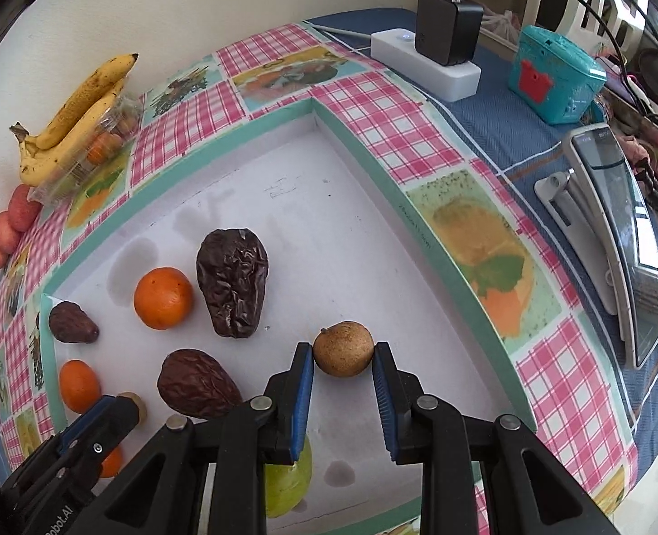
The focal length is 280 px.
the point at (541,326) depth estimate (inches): 4.8
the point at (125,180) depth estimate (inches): 8.1
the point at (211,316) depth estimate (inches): 5.0
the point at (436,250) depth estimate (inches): 4.7
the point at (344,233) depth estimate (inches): 6.1
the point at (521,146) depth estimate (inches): 6.6
